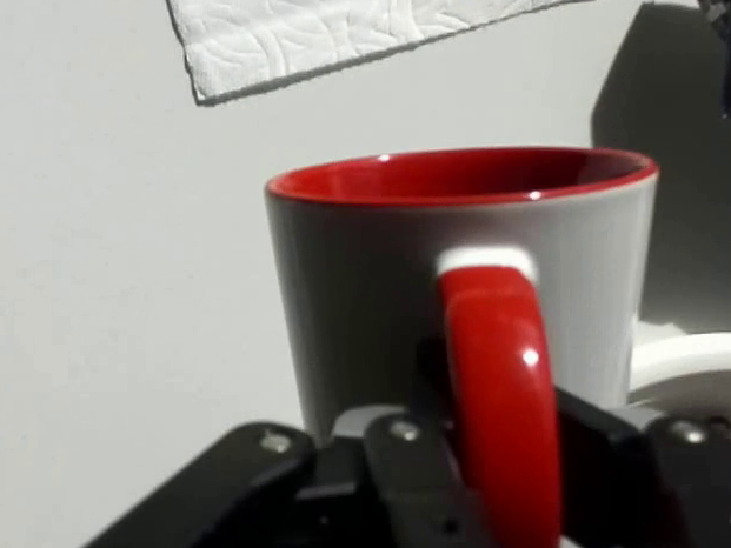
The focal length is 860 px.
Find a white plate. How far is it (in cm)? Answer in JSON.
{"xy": [712, 374], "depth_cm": 31.8}
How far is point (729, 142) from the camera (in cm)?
33.8
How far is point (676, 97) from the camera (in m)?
0.338
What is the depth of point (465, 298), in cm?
14.0
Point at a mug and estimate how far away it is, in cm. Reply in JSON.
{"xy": [471, 248], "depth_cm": 15.0}
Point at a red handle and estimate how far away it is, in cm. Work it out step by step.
Pixel: (492, 319)
Endpoints: (458, 427), (556, 416)
Span in pixels = √((556 − 458)² + (427 − 416)²) = 99 px
Physical span ≈ 1.5 cm
Depth = focal length × physical span ÷ span in pixels = 860 × 1.5 ÷ 99 = 13.0 cm
